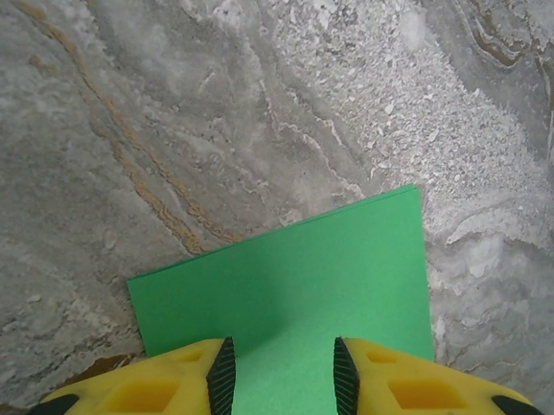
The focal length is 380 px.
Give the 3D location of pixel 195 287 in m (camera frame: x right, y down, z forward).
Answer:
(-0.020, 0.019, 0.089)

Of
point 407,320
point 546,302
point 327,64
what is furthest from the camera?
point 546,302

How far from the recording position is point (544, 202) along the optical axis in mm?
174

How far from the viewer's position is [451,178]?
0.137 meters

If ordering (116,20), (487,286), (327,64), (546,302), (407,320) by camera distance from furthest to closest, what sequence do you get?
(546,302) → (487,286) → (407,320) → (327,64) → (116,20)

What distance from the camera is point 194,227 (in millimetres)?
89

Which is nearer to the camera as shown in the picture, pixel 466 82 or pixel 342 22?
pixel 342 22

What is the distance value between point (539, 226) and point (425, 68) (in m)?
0.103

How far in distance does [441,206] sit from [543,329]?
0.108 metres

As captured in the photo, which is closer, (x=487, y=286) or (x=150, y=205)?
(x=150, y=205)

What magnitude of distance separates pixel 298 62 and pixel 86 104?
53 millimetres

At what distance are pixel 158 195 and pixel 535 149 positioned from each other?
0.164 metres

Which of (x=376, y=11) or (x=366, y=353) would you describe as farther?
(x=376, y=11)

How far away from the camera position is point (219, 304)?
93 mm

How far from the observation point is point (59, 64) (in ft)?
0.238

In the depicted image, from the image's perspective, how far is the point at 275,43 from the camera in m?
0.096

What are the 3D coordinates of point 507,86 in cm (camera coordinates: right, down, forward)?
(9.3, -4.8, 15.0)

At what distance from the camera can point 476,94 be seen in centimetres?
14.0

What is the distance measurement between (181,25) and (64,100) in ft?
0.098

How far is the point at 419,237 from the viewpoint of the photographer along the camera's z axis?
0.129 metres

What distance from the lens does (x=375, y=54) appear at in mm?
113

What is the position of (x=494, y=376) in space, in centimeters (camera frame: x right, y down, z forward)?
(9.7, 7.5, 16.3)

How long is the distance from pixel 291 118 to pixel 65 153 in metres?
0.054
